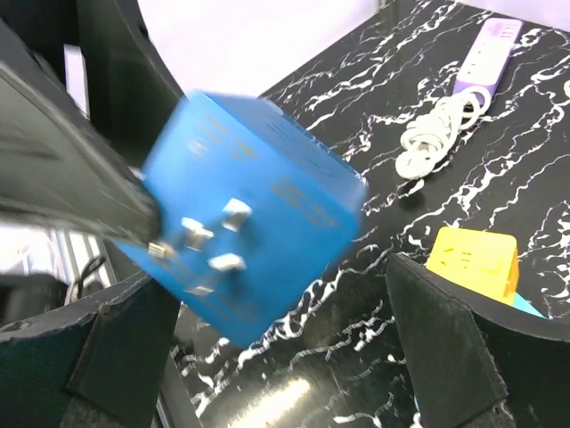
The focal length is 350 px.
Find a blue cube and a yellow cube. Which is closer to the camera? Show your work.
Blue cube: pixel (226, 151), depth ≈ 9.3 cm
Yellow cube: pixel (477, 260), depth ≈ 27.4 cm
Compare the depths: 9.3 < 27.4
Closer: blue cube
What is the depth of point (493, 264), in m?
0.267
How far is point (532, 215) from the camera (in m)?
0.374
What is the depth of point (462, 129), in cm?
45.3
